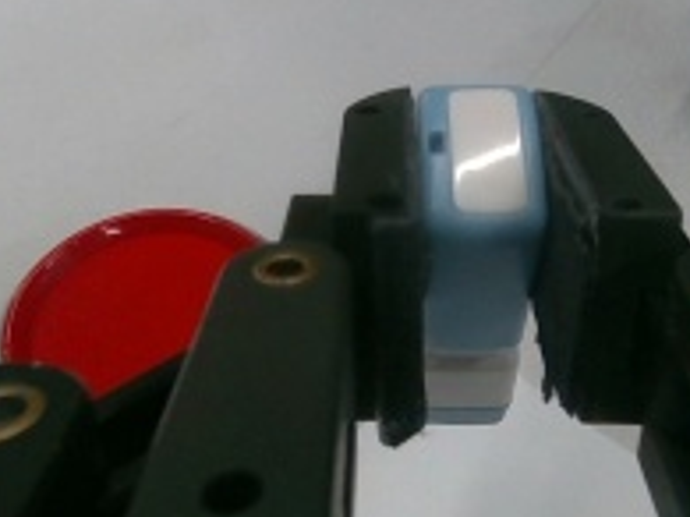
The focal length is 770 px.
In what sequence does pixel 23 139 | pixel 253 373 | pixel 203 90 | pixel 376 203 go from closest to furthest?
pixel 253 373
pixel 376 203
pixel 23 139
pixel 203 90

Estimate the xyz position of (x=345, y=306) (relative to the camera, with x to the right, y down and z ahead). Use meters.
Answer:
(0.000, 0.005, 0.074)

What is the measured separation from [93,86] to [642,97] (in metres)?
0.210

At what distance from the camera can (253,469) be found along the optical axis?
0.184 feet

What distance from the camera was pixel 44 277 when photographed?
213 millimetres

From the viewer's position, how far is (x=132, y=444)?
7.8 centimetres

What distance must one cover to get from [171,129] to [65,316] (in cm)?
8.7

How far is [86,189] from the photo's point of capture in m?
0.253

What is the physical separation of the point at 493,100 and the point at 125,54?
0.219 m

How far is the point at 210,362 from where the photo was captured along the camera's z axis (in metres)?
0.067

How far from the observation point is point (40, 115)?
0.272 meters

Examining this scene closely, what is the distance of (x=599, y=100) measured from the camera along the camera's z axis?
0.296 meters

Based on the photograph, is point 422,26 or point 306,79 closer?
point 306,79

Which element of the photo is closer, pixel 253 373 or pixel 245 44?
pixel 253 373

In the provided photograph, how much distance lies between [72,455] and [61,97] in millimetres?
239

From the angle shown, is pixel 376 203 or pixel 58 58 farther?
pixel 58 58

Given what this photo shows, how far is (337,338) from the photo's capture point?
7.0 centimetres

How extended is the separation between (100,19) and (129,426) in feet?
0.856

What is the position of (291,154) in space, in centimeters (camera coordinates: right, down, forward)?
(-1.8, -3.6, 26.8)

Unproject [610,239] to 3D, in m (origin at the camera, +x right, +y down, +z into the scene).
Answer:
(0.029, -0.002, 0.080)

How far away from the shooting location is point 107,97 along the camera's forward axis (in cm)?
27.9

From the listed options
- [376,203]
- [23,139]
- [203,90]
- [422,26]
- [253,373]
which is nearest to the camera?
[253,373]
